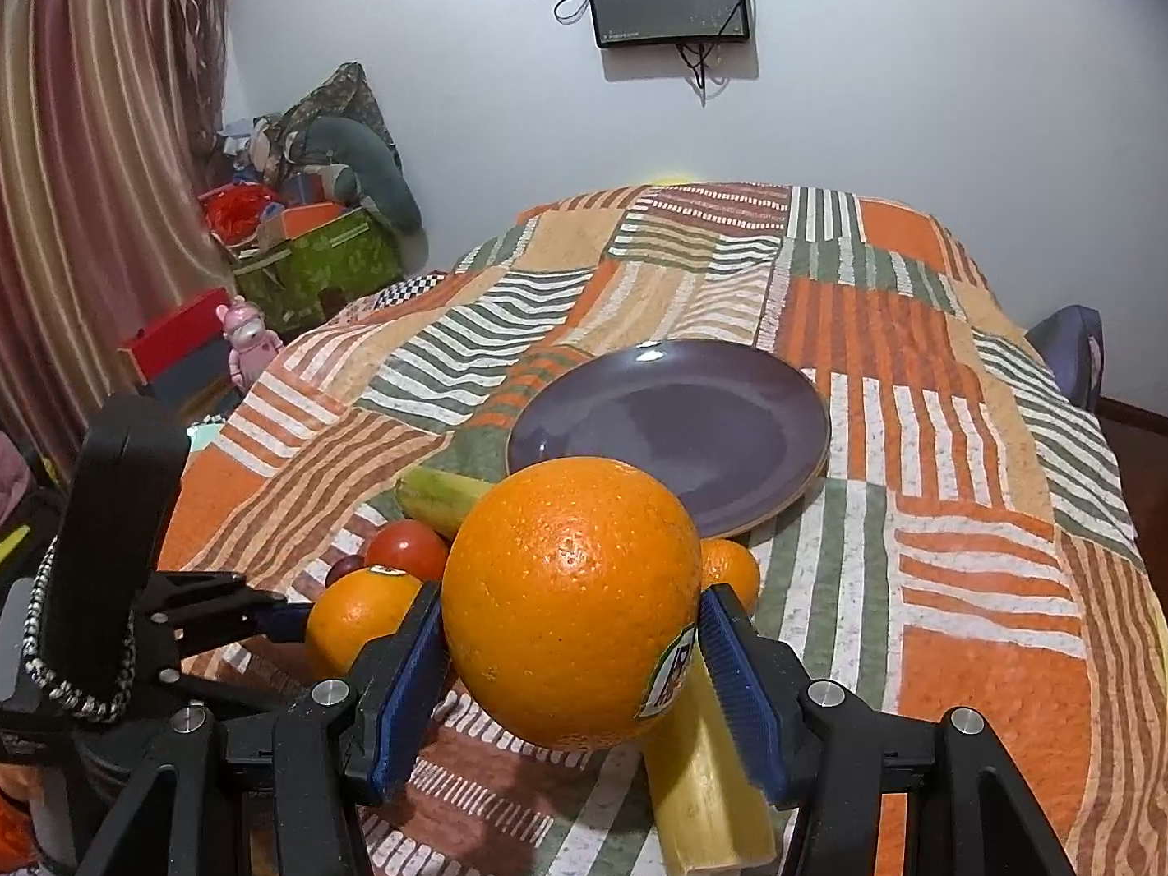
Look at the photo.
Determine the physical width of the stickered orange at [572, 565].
53 millimetres
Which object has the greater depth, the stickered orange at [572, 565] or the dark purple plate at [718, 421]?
the dark purple plate
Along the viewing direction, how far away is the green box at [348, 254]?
1410 millimetres
